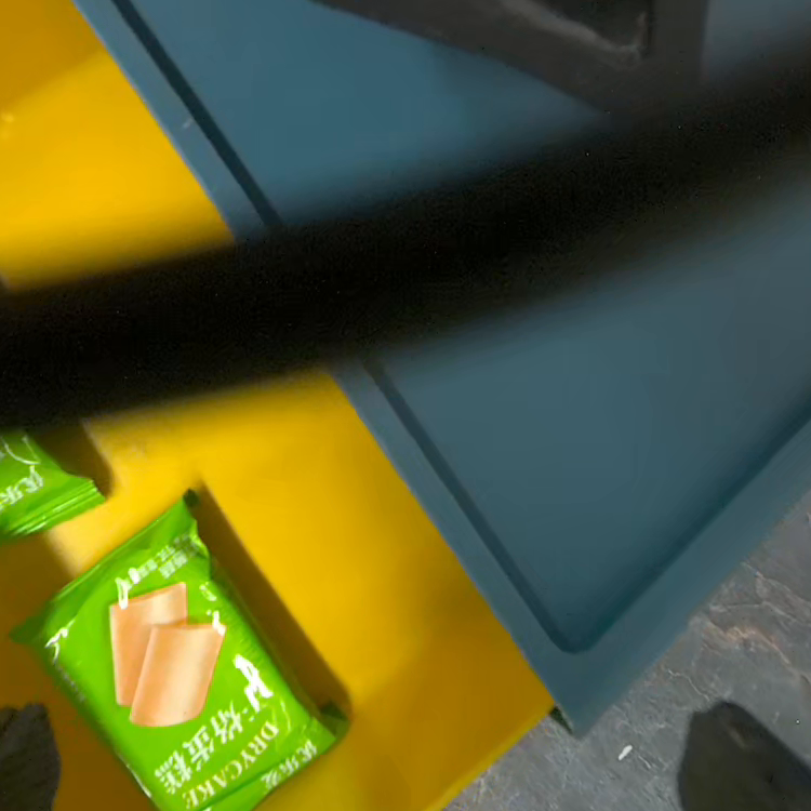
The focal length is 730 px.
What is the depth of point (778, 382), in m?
0.160
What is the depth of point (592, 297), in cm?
15.3
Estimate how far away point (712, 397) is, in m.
0.156
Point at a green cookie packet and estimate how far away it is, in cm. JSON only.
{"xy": [147, 643], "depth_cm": 18.0}
